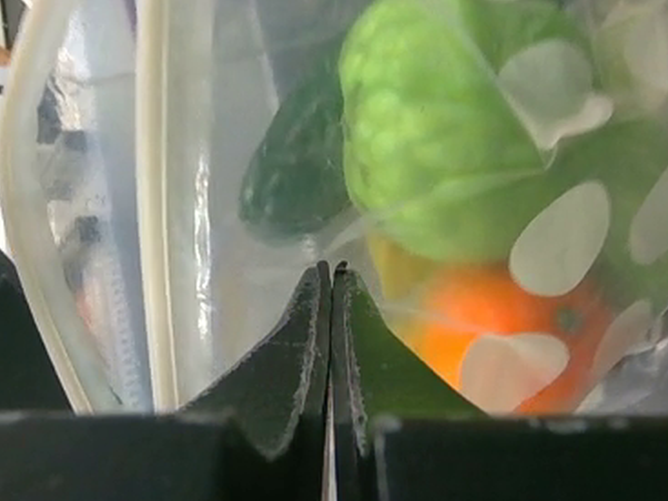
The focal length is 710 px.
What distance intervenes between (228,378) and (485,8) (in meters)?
0.110

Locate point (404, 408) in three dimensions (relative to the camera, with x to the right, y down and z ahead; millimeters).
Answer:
(8, 17, 81)

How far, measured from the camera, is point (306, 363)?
0.314 feet

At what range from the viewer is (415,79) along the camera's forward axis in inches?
6.15

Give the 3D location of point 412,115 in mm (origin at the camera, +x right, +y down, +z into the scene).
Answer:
(17, -30, 157)

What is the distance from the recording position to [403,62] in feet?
0.514

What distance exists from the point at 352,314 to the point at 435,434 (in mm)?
82

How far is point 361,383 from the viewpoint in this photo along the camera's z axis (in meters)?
0.089

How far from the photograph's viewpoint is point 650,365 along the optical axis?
30.3 centimetres

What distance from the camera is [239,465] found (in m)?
0.039

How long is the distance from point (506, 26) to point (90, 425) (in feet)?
0.487

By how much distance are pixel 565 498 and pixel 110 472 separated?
0.020m

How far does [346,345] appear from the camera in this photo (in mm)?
103

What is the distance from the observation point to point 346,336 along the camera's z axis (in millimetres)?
107

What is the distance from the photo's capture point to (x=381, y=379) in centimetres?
9.0

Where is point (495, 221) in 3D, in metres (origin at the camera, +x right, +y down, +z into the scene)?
(0.038, -0.007, 0.166)

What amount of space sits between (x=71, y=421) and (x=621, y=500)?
0.026 meters
